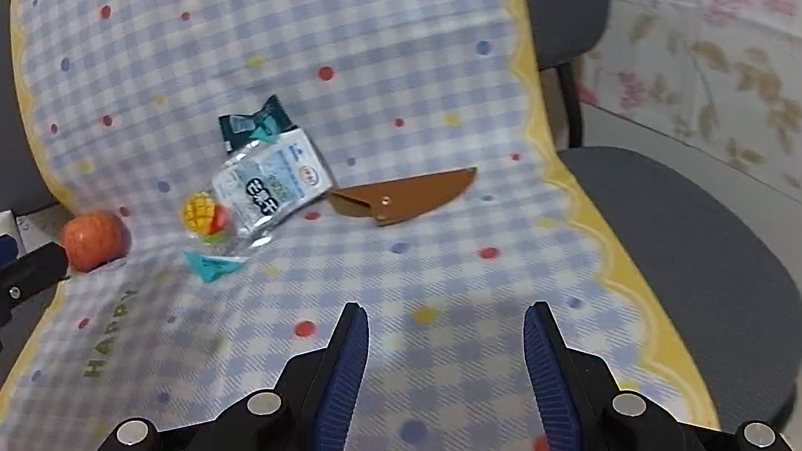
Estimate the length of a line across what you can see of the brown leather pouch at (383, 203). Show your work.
Real size ≈ 12.5 cm
Endpoints: (337, 211), (465, 190)
Apparent size = √((465 − 337)² + (211 − 190)²) = 130 px
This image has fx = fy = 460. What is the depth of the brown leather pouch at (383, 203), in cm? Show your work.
Depth = focal length × real size / apparent size = 460 × 12.5 / 130 = 44.2 cm
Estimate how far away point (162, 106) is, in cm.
39.9
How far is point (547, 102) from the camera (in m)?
0.52
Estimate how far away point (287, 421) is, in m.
0.07
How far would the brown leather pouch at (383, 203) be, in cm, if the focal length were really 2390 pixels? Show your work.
Depth = focal length × real size / apparent size = 2390 × 12.5 / 130 = 229.8 cm
